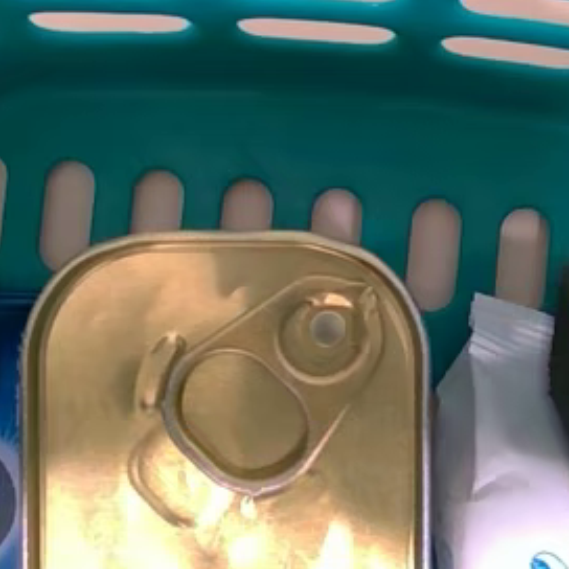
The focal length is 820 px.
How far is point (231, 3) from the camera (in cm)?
12.6
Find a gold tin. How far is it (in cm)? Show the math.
Location: (231, 555)
Edges: (24, 476), (427, 476)
Span in pixels = 427 - 24 = 403 px
Actual span ≈ 5.7 cm
Depth = focal length · actual span / span in pixels = 820 · 5.7 / 403 = 11.6 cm
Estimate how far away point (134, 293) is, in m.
0.114
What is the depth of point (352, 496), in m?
0.116
